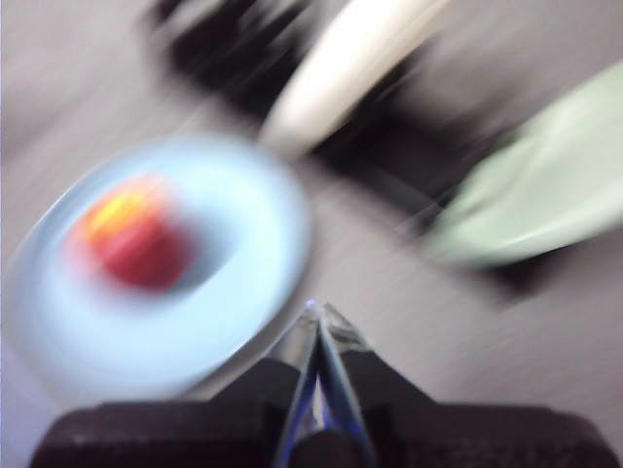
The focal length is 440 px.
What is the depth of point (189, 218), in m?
0.364
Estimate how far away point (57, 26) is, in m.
0.509
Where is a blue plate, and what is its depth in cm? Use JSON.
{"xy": [98, 340], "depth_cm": 30.2}
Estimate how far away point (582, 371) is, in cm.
29.5
